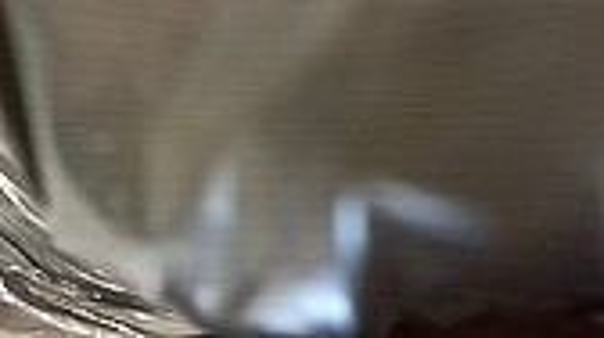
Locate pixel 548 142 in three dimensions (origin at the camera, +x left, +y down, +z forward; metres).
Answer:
(-0.061, -0.007, 0.081)

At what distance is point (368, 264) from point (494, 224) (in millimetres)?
41

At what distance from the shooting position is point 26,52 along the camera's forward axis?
0.110m

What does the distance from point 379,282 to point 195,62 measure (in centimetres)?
9.5

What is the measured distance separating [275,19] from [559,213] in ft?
0.310

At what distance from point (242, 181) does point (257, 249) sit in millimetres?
29

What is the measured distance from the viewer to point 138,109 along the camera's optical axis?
0.109m

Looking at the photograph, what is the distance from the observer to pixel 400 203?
0.100m

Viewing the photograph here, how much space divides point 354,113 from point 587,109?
0.054 metres

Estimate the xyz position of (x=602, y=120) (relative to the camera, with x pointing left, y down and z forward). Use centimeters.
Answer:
(-7.1, -1.1, 7.7)

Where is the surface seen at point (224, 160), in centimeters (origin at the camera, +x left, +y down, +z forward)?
(2.5, -0.3, 10.8)

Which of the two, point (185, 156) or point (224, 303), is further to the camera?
point (224, 303)

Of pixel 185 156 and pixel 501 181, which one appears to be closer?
pixel 501 181

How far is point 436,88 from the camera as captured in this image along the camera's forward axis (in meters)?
0.082

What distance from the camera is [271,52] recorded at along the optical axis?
3.53 inches

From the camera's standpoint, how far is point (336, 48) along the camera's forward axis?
0.085 m

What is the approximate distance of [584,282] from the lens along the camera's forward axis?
0.103 metres

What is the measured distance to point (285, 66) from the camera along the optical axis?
0.091 metres

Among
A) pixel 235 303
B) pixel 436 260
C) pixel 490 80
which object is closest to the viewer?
pixel 490 80

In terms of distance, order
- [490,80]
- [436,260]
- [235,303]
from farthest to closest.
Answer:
[235,303] > [436,260] > [490,80]

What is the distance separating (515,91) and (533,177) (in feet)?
0.082

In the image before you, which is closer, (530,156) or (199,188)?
(530,156)

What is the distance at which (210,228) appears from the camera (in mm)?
122
